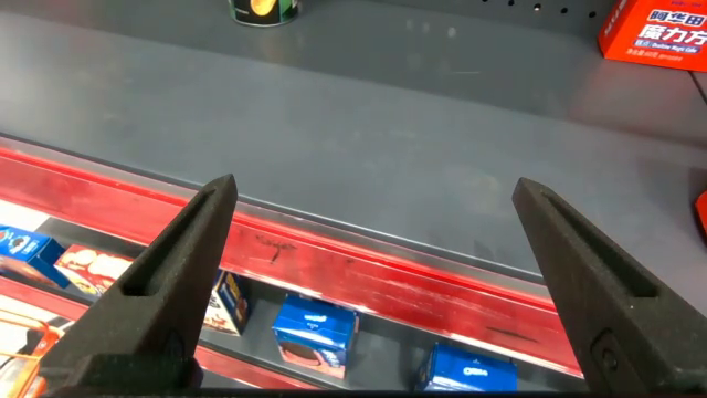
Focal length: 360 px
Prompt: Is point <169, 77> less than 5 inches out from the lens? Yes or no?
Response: no

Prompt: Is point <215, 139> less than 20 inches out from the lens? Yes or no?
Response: yes

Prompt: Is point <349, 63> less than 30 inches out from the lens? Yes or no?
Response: yes

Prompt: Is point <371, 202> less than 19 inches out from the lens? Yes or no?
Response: yes

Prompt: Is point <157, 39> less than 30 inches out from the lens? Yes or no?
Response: yes

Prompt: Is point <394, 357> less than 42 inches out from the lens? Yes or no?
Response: yes

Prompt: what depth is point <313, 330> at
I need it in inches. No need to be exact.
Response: 17 inches

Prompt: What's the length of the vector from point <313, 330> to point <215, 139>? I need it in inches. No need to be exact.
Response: 11 inches

